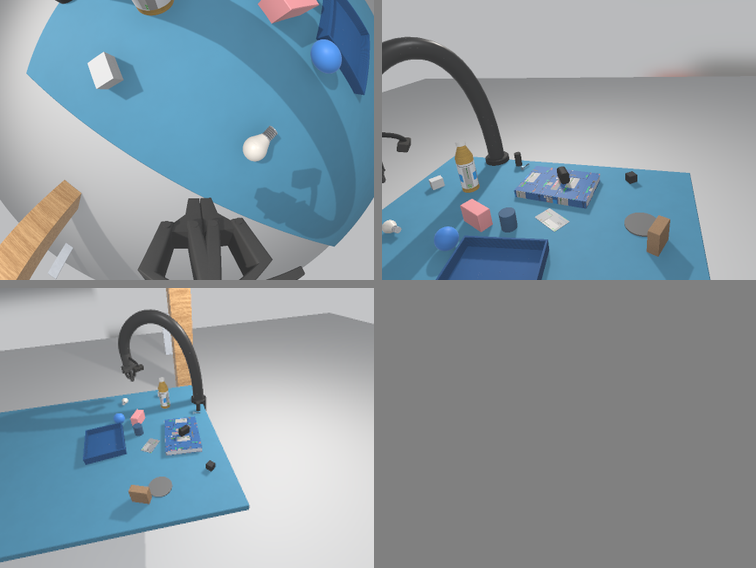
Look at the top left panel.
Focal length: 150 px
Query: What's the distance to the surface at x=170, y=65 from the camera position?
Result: 0.172 meters
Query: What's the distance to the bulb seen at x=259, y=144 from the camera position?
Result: 0.172 meters
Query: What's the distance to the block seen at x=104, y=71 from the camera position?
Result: 0.144 meters
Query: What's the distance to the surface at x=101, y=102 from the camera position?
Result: 0.184 meters
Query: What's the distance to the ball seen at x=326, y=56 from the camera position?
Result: 0.120 meters
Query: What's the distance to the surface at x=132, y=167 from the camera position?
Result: 0.897 meters
